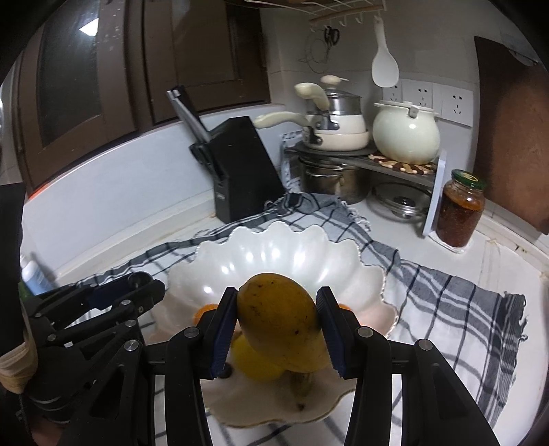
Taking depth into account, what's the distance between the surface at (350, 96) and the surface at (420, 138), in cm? 19.0cm
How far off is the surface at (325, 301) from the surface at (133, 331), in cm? 10.2cm
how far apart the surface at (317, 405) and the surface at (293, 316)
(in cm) 10.7cm
